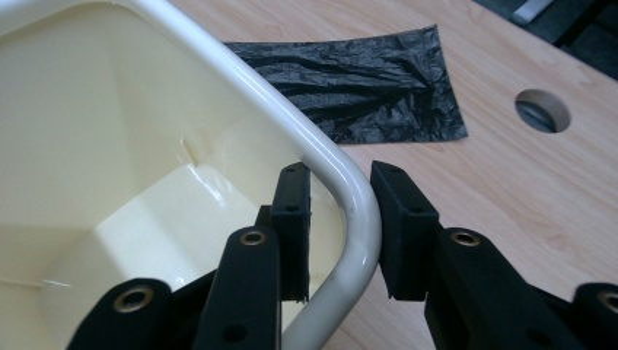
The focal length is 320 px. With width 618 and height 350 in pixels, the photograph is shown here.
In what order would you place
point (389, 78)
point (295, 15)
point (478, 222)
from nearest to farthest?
point (478, 222), point (389, 78), point (295, 15)

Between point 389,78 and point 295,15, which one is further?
point 295,15

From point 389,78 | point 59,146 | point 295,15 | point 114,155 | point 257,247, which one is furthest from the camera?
point 295,15

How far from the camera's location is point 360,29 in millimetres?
322

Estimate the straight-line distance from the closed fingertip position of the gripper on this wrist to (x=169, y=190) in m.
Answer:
0.171

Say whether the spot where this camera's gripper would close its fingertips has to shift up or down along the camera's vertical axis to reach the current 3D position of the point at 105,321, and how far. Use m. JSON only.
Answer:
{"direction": "down", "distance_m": 0.018}

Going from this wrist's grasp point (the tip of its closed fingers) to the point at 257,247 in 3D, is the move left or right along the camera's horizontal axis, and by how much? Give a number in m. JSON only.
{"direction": "left", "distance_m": 0.020}

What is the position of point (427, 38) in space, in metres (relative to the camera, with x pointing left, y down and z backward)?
(-0.120, -0.136, -0.316)

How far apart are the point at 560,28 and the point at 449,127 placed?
1405 millimetres

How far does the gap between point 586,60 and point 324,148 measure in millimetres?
1519

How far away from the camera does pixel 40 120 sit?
17.7 centimetres

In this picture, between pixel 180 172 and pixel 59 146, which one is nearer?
pixel 59 146

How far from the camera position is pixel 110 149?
21.3 cm

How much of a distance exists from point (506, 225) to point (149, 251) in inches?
10.27

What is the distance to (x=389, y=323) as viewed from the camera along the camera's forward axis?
0.672 ft

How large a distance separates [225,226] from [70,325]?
112 millimetres

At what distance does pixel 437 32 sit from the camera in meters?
0.321

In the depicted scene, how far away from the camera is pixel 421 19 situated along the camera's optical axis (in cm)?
33.3

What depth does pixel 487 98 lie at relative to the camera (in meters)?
0.290

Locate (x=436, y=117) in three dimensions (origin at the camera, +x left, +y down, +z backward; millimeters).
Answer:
(-112, -50, -277)

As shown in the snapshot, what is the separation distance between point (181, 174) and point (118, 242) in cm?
6.4

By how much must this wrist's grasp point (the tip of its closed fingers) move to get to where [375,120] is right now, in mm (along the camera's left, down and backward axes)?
(-49, -53, -161)

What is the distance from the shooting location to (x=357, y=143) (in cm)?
26.3

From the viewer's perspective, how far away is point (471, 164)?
25.9 centimetres

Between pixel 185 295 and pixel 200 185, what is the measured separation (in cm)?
18.8

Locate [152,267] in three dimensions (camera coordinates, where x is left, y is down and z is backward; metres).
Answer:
(0.107, 0.064, -0.216)
